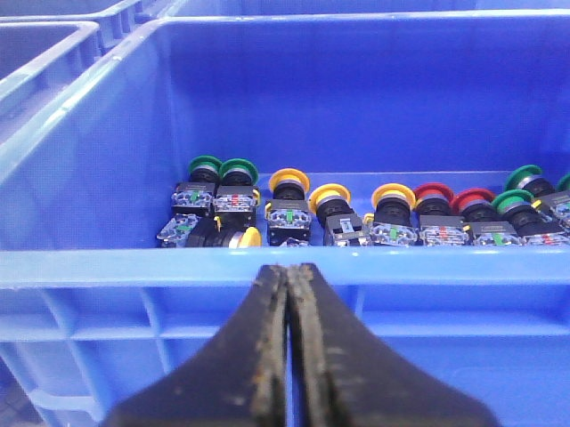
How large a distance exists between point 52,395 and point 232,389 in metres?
0.157

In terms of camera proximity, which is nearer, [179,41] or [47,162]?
[47,162]

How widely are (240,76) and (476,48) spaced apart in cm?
21.1

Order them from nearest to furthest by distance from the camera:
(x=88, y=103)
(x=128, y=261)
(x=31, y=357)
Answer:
(x=128, y=261)
(x=31, y=357)
(x=88, y=103)

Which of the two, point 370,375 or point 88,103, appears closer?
point 370,375

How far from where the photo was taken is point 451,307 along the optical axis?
0.147 m

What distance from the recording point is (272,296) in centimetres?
9.9

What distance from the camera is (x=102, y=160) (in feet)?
0.849

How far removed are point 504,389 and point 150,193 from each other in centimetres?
26.1

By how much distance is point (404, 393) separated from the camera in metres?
0.060

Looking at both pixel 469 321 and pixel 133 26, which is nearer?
pixel 469 321

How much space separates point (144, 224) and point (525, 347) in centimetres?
25.1

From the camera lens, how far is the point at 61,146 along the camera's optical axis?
21.6 cm

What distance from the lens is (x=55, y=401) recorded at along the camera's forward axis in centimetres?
17.7

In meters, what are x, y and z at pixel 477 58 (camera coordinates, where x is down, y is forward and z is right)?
(-0.123, 0.395, 0.171)

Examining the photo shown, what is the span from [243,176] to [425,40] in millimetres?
200

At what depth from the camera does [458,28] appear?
38.1 cm

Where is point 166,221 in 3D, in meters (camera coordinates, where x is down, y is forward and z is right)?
(0.022, 0.368, -0.099)

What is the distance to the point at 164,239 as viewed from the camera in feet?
1.107

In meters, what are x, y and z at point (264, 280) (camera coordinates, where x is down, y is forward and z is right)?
(0.021, 0.108, -0.005)

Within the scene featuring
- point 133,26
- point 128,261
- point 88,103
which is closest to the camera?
point 128,261

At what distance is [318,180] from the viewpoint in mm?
451

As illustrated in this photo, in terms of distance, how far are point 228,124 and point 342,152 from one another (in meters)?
0.118
